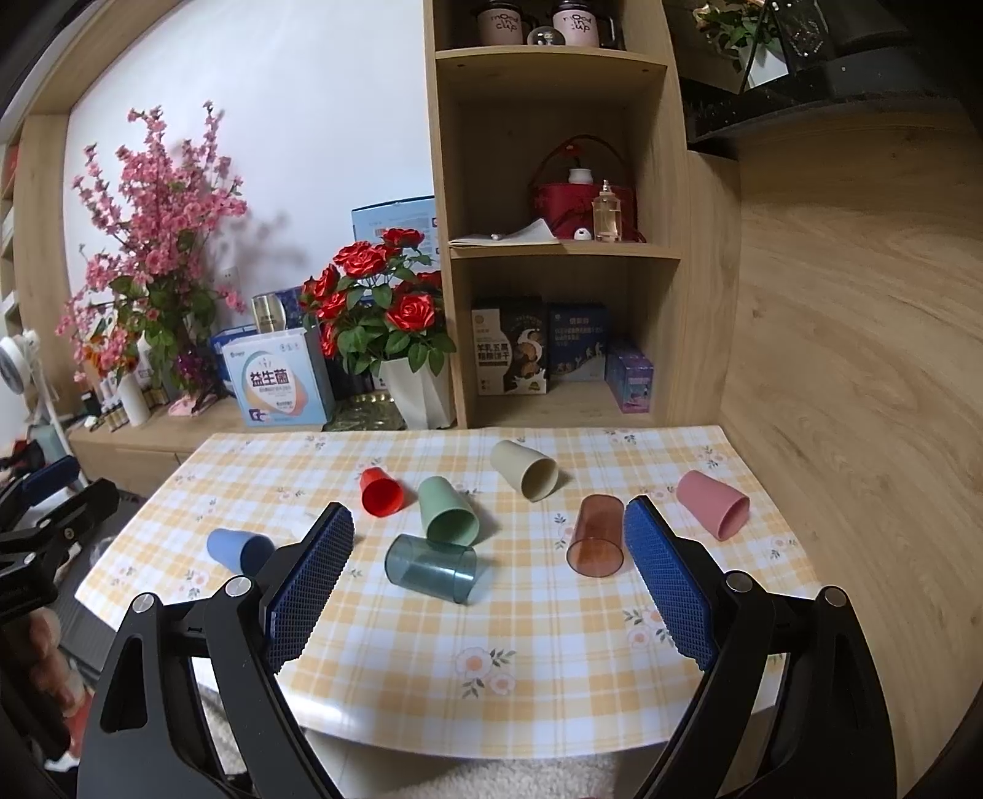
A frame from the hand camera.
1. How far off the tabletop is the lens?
The camera is 39.0 cm above the tabletop.
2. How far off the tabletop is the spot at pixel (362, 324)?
Measured up from the tabletop, the spot at pixel (362, 324) is at 24.8 cm.
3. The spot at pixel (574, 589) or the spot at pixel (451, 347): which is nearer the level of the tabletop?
The one that's lower is the spot at pixel (574, 589).
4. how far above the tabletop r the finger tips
The fingertips are 29.8 cm off the tabletop.
